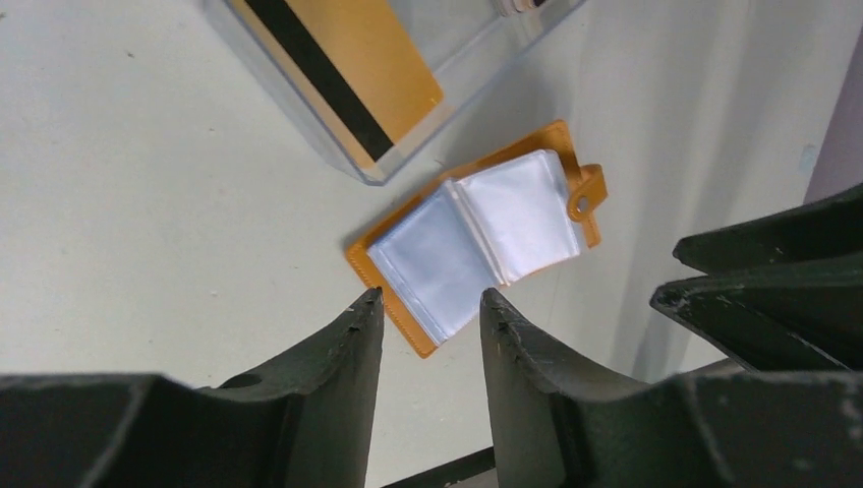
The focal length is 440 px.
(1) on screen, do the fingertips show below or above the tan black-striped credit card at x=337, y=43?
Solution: Below.
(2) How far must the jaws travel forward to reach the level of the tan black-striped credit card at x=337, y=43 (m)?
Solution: Roughly 0.099 m.
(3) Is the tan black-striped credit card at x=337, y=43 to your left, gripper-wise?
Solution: Yes.
